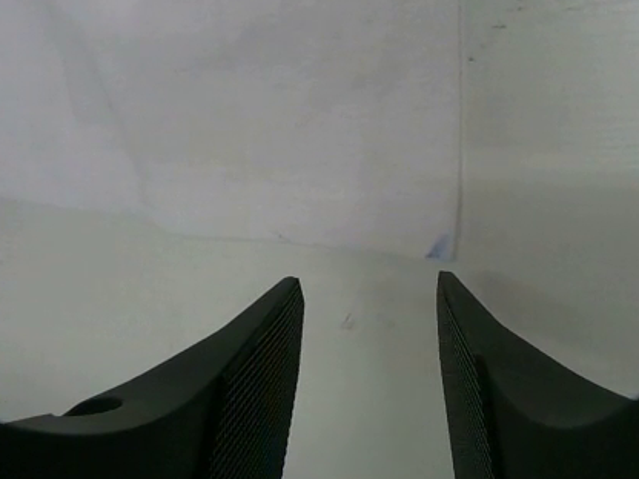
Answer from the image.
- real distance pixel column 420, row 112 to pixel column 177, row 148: 0.099 m
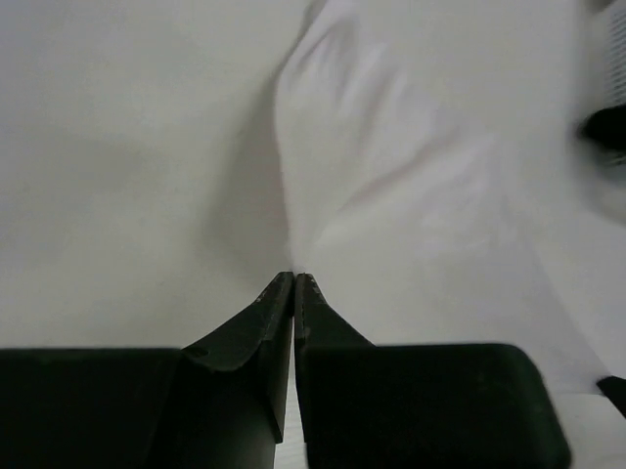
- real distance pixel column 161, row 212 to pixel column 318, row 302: 0.207 m
